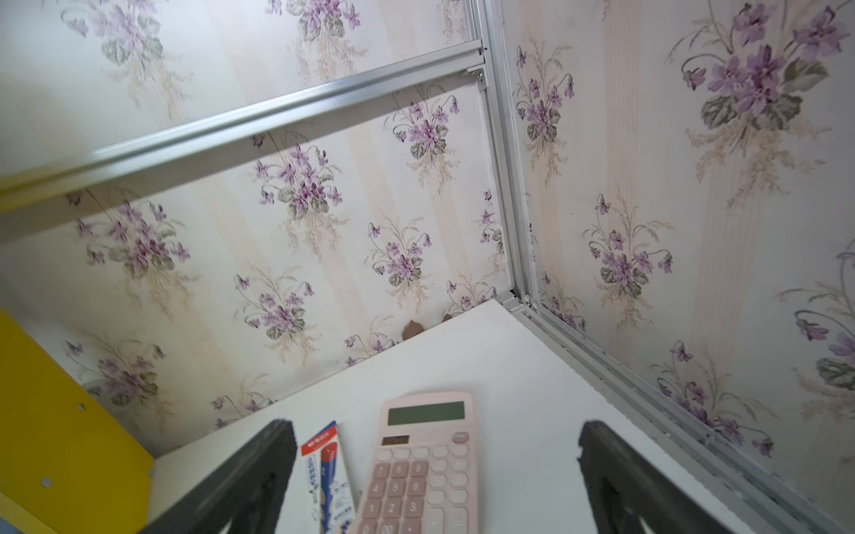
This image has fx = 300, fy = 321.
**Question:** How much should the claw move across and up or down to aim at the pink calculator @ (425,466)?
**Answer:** left: 0.2 in, down: 8.9 in

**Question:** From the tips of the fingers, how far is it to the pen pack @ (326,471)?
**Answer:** approximately 13.0 in

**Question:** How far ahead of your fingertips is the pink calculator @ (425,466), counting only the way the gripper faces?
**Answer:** approximately 5.1 in

